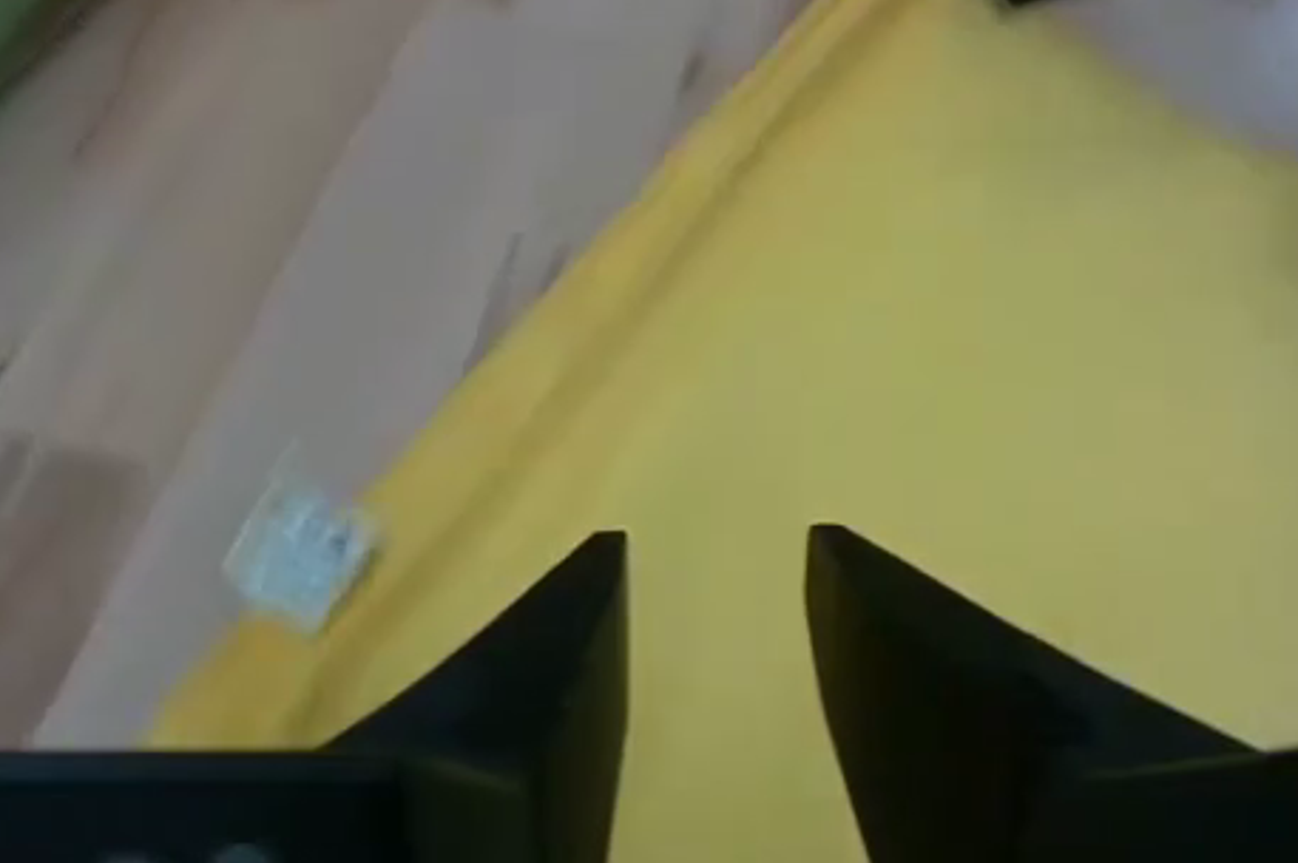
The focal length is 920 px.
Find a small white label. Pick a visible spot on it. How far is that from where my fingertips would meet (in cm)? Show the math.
Where the fingertips would meet: at (713, 571), depth: about 11.0 cm
Small white label: at (302, 557), depth: about 16.5 cm
Forward = object depth - fingertip depth = 16.5 - 11.0 = 5.5 cm
Right of the fingertips: about -6.9 cm
Down from the fingertips: about 0.7 cm
Distance = sqrt(forward^2 + right^2 + down^2) = sqrt(5.5^2 + (-6.9)^2 + 0.7^2) = 8.9 cm
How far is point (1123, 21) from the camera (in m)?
0.294
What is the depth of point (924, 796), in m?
0.073
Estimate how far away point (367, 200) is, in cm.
20.8
